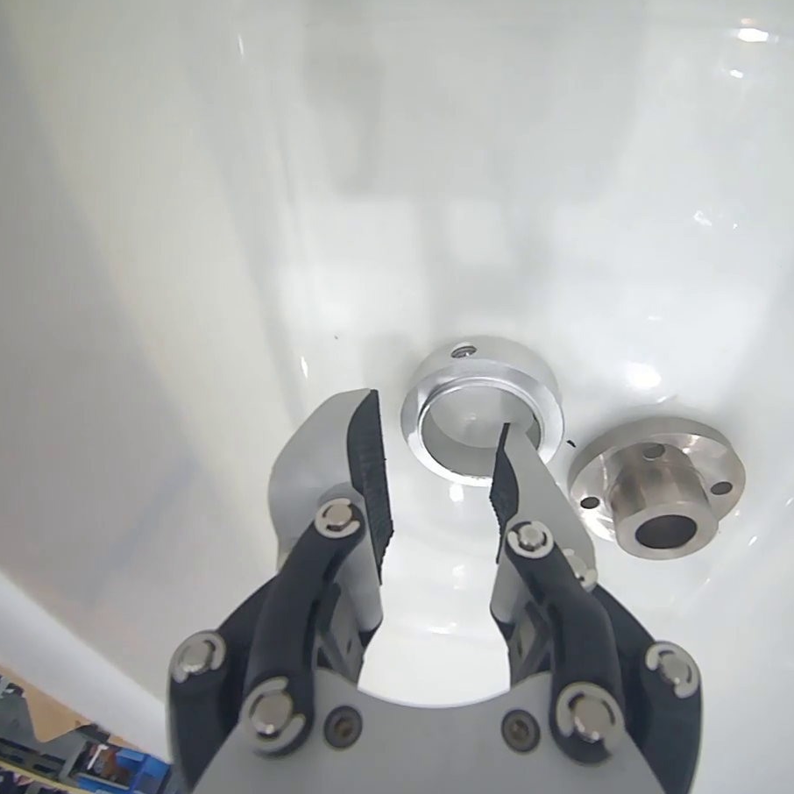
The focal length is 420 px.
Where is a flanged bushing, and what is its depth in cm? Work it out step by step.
Position in the image: (653, 486)
Edge pixels: (592, 443), (719, 520)
Apparent size = √((719 - 592)² + (520 - 443)²) = 149 px
Actual size ≈ 4.4 cm
Depth = focal length × actual size / apparent size = 420 × 4.4 / 149 = 12.4 cm
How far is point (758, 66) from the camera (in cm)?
7.7
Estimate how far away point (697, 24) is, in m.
0.074
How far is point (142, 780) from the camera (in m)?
3.888
